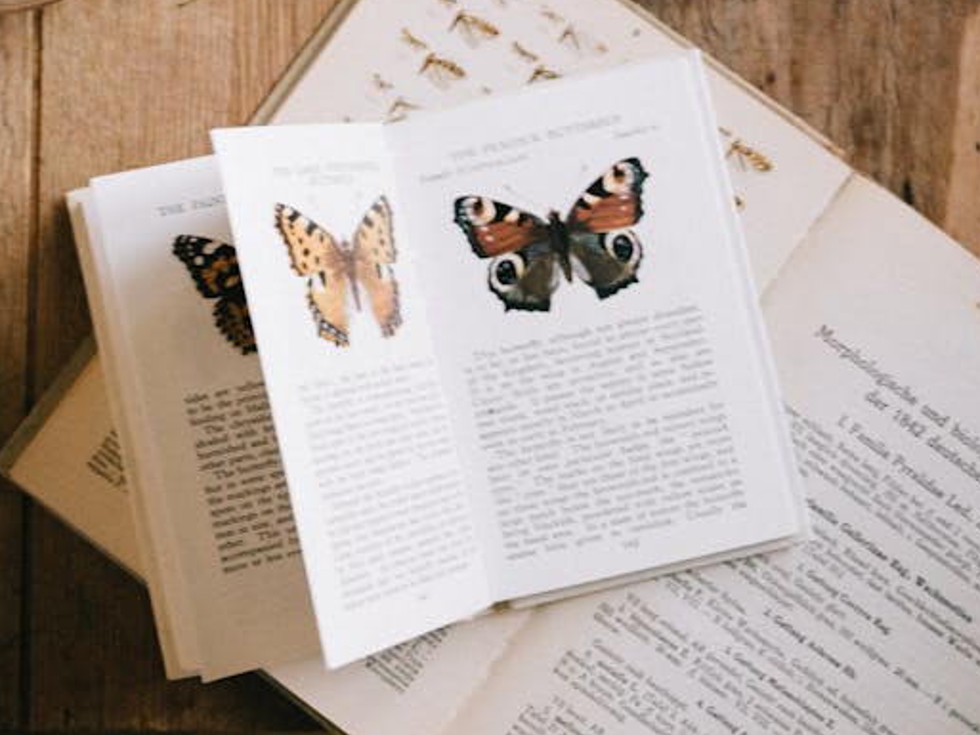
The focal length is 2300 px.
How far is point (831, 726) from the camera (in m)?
0.70
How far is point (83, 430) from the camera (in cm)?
68.6
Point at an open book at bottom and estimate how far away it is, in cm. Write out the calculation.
Location: (432, 367)
Endpoints: (123, 436), (753, 293)
Apparent size = √((753 − 123)² + (436 − 293)²) = 646 px
Real size ≈ 19.3 cm
Depth = focal length × real size ÷ apparent size = 2300 × 19.3 ÷ 646 = 68.7 cm
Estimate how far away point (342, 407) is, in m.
0.65
